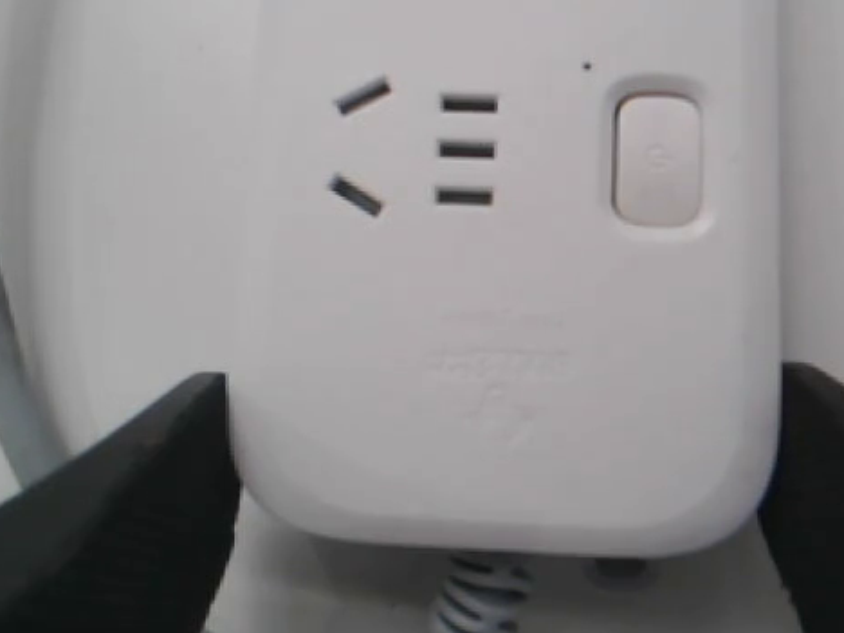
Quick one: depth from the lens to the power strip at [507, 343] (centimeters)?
10.9cm.
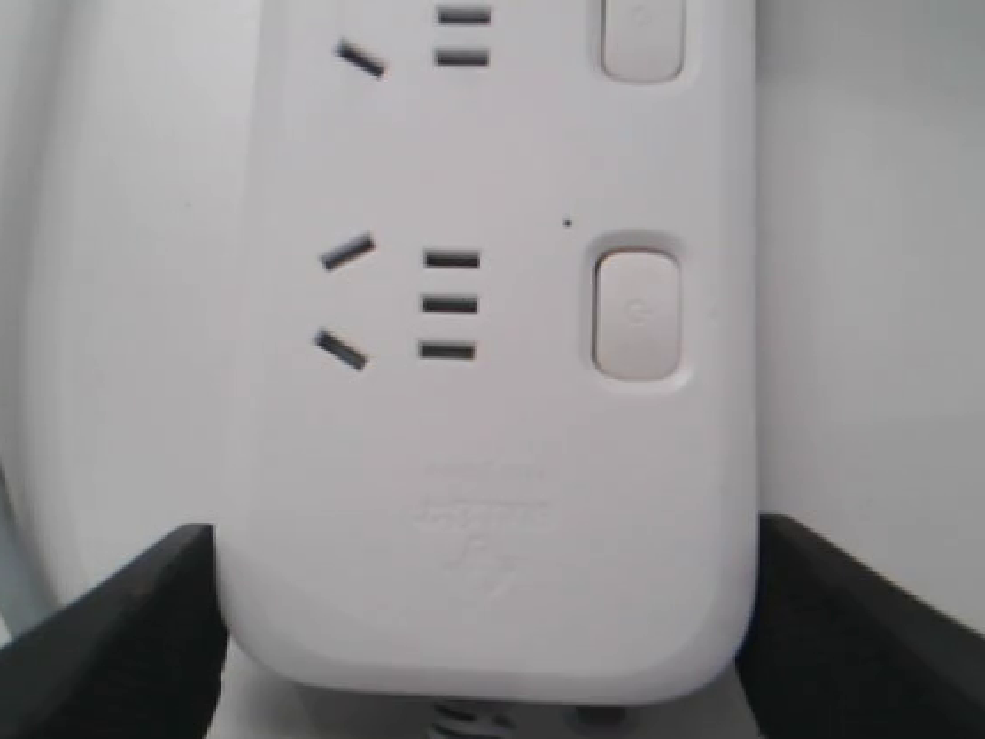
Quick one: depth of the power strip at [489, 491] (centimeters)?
10.9cm.
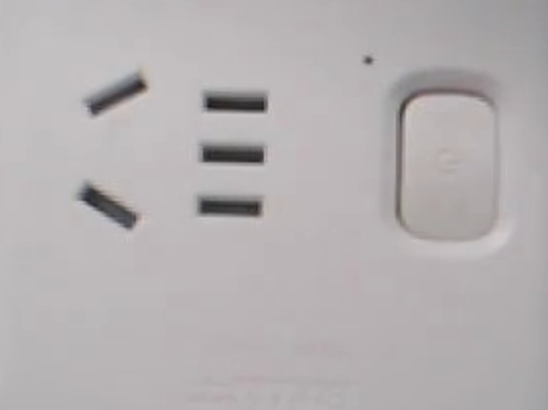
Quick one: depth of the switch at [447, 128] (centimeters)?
11.4cm.
